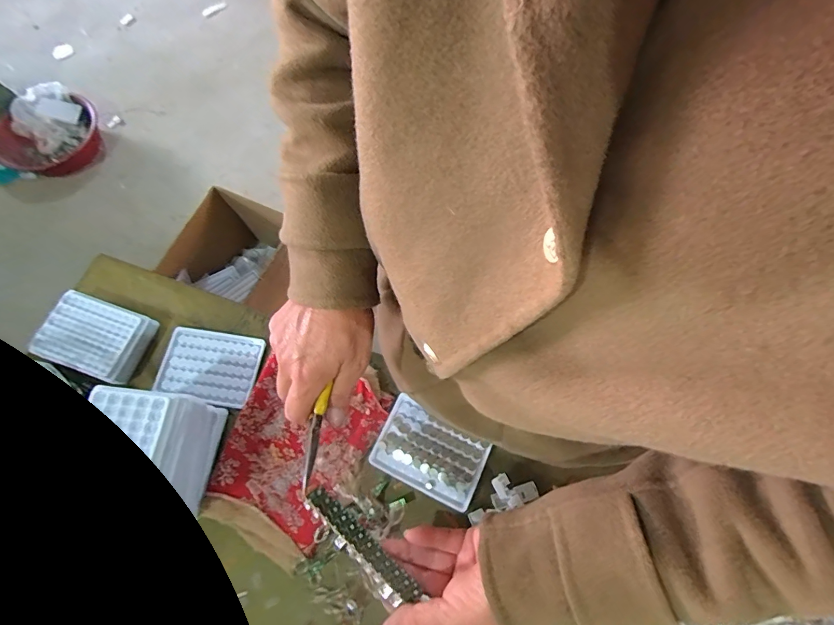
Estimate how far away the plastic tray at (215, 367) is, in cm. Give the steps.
Endpoints: (165, 353), (257, 376)
Physical size ≈ 12.9 cm
Size in the image = √((257 − 165)² + (376 − 353)²) = 95 px
Focal length ≈ 410 px
Depth = focal length × physical size ÷ size in the image = 410 × 12.9 ÷ 95 = 55.7 cm
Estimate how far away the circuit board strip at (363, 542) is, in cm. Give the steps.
Endpoints: (307, 491), (411, 604)
Physical size ≈ 12.4 cm
Size in the image = √((411 − 307)² + (604 − 491)²) = 154 px
Depth = focal length × physical size ÷ size in the image = 410 × 12.4 ÷ 154 = 33.0 cm
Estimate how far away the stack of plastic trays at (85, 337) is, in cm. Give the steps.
Endpoints: (45, 319), (143, 355)
Physical size ≈ 14.1 cm
Size in the image = √((143 − 45)² + (355 − 319)²) = 104 px
Depth = focal length × physical size ÷ size in the image = 410 × 14.1 ÷ 104 = 55.6 cm
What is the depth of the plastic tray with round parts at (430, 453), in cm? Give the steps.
Endpoints: (382, 427), (479, 479)
Physical size ≈ 13.5 cm
Size in the image = √((479 − 382)² + (479 − 427)²) = 110 px
Depth = focal length × physical size ÷ size in the image = 410 × 13.5 ÷ 110 = 50.3 cm
